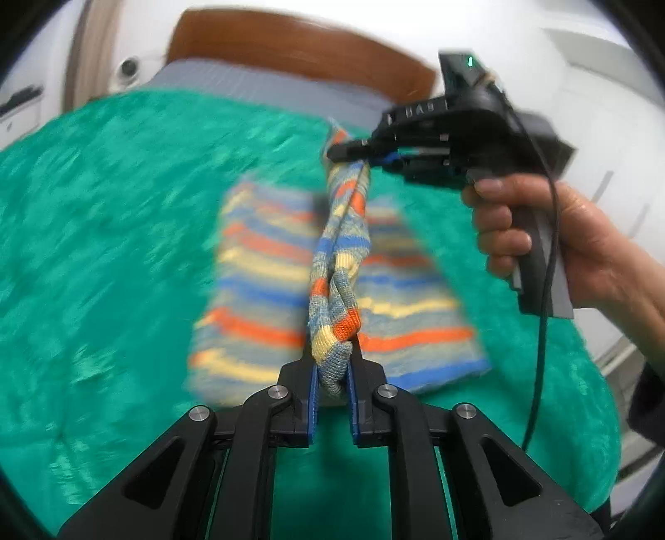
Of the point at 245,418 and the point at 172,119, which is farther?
the point at 172,119

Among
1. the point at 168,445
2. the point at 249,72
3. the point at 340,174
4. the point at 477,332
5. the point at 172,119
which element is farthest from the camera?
the point at 249,72

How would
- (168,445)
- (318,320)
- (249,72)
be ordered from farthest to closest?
(249,72) > (318,320) > (168,445)

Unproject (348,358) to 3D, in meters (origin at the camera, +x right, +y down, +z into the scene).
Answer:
(0.008, 0.034, 0.102)

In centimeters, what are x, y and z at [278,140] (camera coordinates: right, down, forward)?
(-9.7, -25.8, 43.8)

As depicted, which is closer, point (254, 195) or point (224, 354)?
point (224, 354)

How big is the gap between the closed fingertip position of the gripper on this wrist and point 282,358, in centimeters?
2.9

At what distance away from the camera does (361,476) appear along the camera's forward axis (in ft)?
0.364

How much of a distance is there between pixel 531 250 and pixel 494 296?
21.6 centimetres

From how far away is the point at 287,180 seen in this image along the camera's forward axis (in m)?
0.317

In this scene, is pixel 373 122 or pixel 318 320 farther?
pixel 373 122

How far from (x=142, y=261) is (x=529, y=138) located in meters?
0.276

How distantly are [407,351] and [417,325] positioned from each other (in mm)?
24

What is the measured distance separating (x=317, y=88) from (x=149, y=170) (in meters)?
1.203

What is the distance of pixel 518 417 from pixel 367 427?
221mm

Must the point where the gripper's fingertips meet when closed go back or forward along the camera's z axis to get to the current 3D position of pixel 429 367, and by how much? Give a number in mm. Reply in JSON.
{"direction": "forward", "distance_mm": 31}

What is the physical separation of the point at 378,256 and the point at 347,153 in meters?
0.094

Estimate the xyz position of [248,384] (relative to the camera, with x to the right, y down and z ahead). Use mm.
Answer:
(-41, 56, 119)

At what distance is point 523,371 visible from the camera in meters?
0.218

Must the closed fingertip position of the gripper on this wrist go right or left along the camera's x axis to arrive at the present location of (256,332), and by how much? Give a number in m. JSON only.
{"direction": "left", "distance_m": 0.042}

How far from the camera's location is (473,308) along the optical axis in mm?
265

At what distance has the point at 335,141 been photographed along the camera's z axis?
0.724 ft

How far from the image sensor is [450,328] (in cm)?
18.6

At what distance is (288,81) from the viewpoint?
1.032 metres

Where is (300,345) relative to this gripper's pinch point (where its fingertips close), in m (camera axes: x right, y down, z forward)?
(-0.016, 0.006, 0.016)

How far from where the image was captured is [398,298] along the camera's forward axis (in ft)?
0.633

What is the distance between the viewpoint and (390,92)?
1293mm
